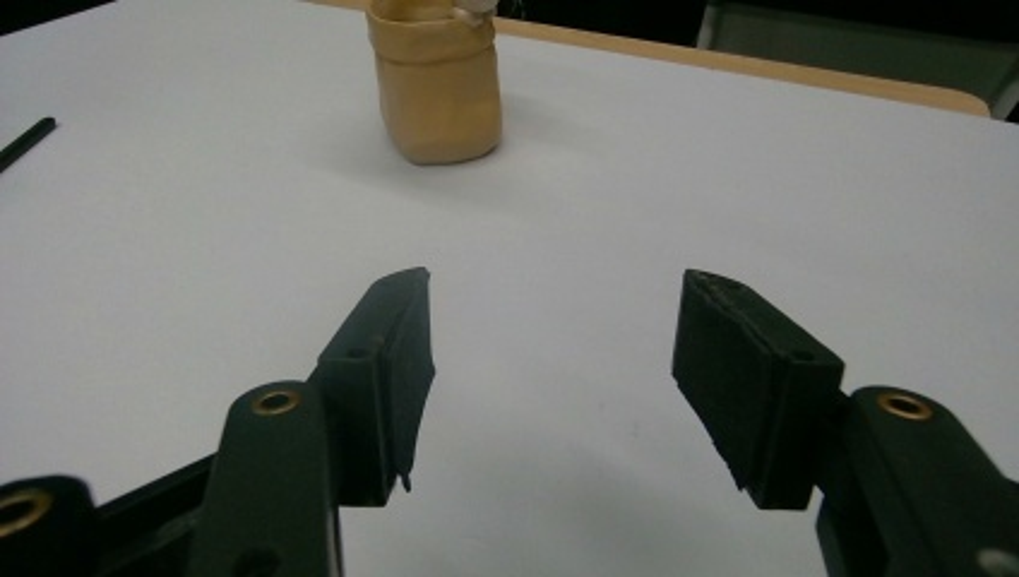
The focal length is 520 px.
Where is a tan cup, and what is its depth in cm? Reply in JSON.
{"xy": [436, 70], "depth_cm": 26.9}
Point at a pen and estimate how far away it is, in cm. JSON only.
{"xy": [39, 128], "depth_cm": 34.2}
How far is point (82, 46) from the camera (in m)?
0.452
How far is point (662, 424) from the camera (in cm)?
18.3
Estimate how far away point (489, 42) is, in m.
0.276
